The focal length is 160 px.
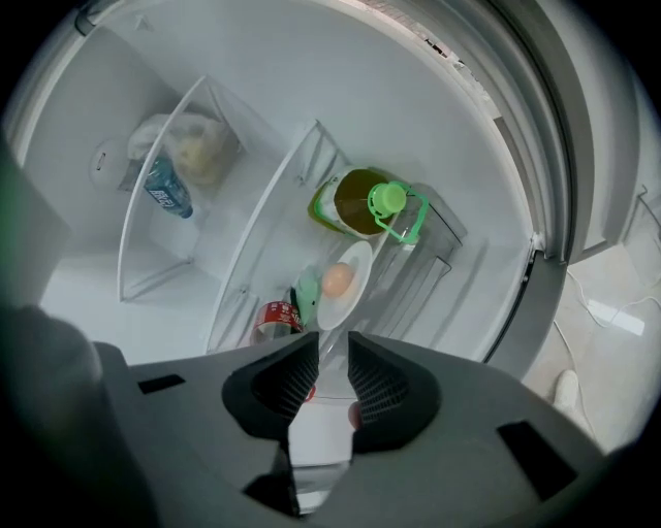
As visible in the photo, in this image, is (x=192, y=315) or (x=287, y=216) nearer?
(x=192, y=315)

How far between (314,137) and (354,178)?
0.11 metres

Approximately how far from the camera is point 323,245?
18.17 inches

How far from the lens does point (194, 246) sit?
397 millimetres

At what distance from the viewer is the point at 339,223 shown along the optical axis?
211mm

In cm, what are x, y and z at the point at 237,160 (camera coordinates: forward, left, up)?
(37.4, 27.9, 29.7)

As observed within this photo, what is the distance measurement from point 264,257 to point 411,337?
0.44 metres

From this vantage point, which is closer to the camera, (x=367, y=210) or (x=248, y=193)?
(x=367, y=210)

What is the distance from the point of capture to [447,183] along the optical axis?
0.16 m

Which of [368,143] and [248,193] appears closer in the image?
[368,143]

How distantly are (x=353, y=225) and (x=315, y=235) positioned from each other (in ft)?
0.93

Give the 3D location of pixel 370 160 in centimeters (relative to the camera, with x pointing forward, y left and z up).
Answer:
(20.8, -5.9, 15.1)

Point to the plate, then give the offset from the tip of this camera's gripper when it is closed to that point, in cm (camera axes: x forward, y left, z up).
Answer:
(352, 288), offset (11.3, -3.8, 1.3)

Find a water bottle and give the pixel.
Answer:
[165, 188]

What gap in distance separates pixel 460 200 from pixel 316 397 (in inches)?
15.47

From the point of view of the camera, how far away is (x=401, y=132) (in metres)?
0.13

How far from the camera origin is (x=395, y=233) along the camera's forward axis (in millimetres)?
174

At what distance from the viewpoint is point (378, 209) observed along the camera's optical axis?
160mm

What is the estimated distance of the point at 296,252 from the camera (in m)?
0.48
